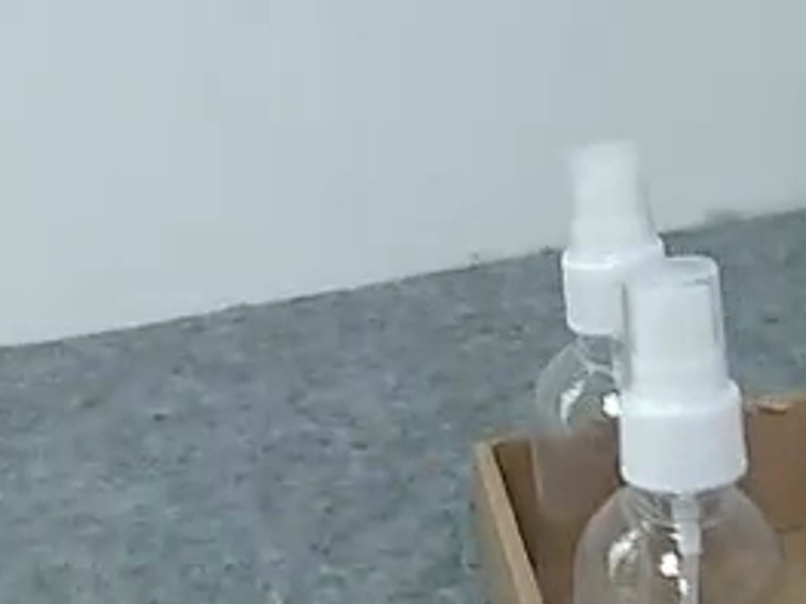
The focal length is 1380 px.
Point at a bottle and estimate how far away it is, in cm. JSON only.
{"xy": [675, 556], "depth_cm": 28.9}
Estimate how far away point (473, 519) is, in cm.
46.9
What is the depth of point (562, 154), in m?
0.590
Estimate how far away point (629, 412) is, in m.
0.279
